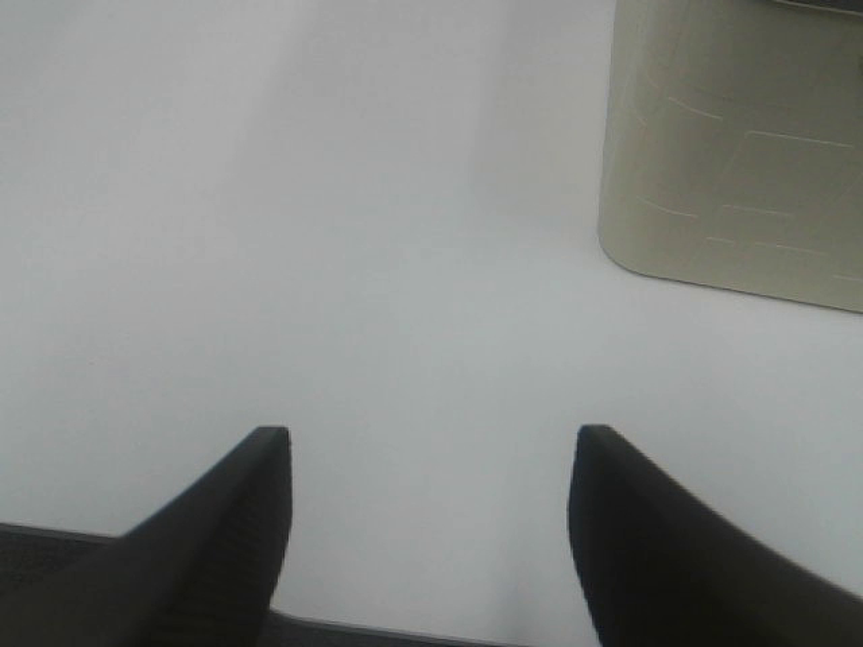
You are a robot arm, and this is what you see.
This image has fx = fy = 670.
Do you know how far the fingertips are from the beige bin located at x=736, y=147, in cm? 26cm, roughly.
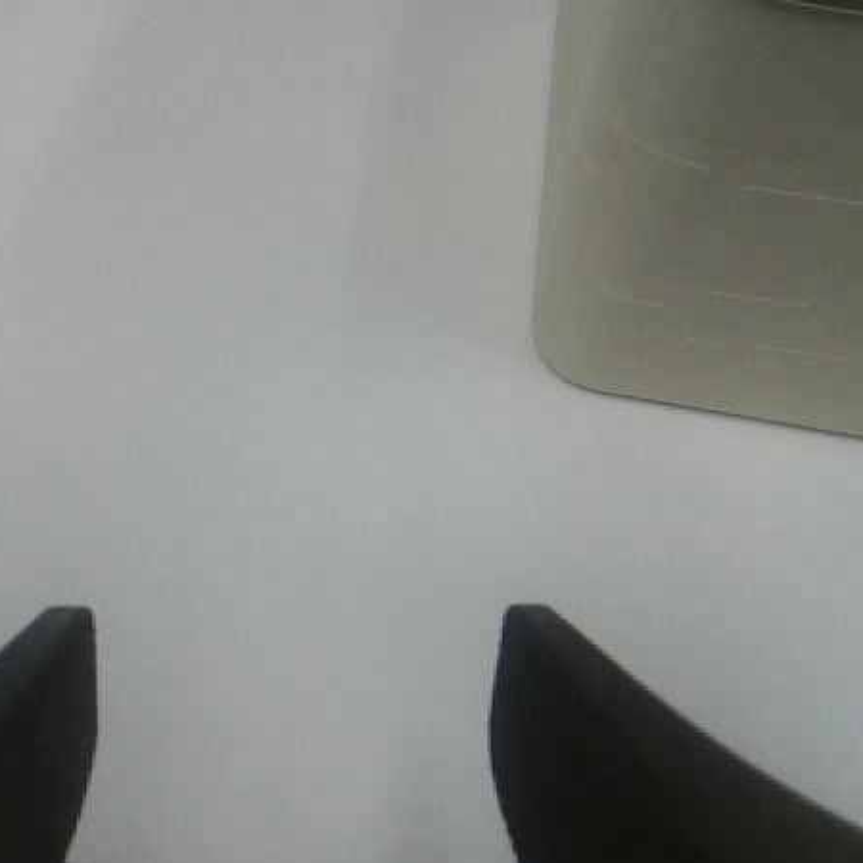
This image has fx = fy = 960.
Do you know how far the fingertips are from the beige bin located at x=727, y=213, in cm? 26cm, roughly.
